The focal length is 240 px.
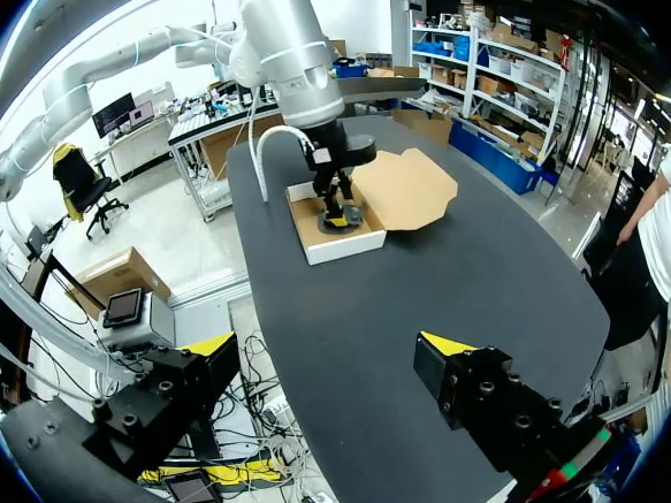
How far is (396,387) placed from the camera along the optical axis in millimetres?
283

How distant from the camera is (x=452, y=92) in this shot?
2.74m

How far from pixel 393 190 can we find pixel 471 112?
2985mm

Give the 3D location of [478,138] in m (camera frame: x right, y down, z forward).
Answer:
(1.534, -1.206, 2.065)

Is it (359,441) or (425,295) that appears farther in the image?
(425,295)

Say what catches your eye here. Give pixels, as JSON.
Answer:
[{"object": "box", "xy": [338, 241]}]

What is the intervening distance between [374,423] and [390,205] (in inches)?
14.78

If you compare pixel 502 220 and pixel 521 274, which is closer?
pixel 521 274

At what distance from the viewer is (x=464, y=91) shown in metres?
2.25

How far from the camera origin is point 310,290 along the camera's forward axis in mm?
392

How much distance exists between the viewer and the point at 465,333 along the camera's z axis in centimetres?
32.5

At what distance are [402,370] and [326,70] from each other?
432 mm

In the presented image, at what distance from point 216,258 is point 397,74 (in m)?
2.45

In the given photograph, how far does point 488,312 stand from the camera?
343mm

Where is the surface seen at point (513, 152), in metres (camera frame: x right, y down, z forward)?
(1.848, -1.022, 1.846)

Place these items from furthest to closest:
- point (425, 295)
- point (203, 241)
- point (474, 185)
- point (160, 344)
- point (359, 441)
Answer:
point (203, 241)
point (160, 344)
point (474, 185)
point (425, 295)
point (359, 441)

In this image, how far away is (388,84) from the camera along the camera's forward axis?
1.90m

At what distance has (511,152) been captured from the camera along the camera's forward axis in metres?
1.86
